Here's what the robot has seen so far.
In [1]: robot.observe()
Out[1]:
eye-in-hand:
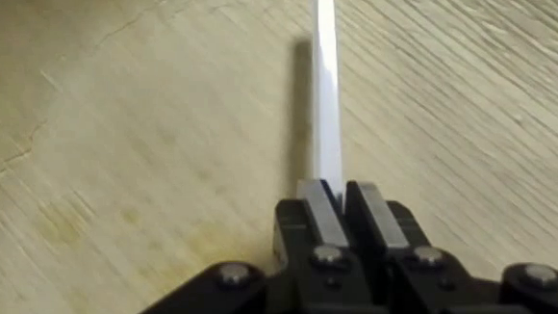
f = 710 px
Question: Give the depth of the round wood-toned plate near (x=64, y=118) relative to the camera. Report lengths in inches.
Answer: 8.1

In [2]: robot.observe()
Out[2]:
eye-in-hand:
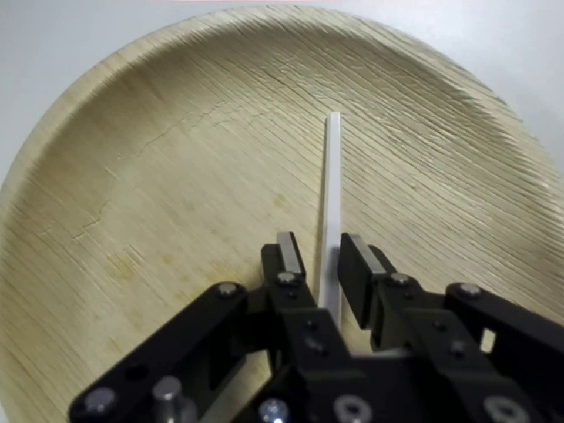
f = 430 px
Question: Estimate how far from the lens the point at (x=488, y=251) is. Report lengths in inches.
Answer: 7.6

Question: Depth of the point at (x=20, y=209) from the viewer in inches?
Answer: 6.7

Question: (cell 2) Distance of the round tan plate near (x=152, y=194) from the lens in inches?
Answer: 7.6

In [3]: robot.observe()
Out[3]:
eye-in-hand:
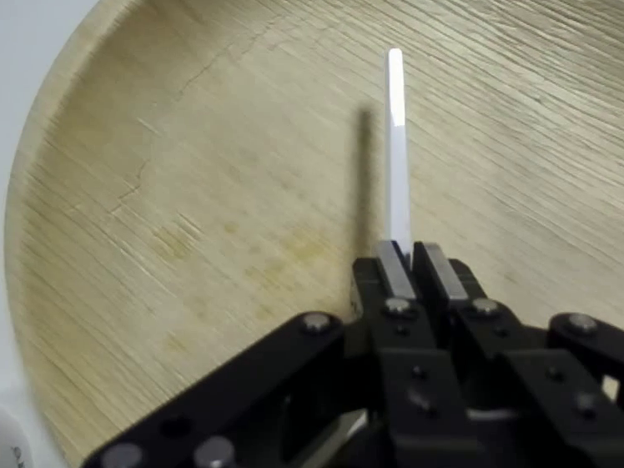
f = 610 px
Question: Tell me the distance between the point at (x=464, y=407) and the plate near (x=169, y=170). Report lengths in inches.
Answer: 6.0

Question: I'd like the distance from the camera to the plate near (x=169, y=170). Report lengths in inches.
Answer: 8.6

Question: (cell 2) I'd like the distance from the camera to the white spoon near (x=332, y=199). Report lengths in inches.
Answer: 7.7

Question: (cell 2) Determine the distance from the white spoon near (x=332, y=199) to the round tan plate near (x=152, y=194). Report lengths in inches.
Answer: 3.2

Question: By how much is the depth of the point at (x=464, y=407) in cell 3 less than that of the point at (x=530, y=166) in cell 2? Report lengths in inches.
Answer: 3.4

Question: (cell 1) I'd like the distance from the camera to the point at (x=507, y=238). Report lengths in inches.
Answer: 8.1

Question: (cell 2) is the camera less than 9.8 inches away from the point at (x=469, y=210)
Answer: Yes.

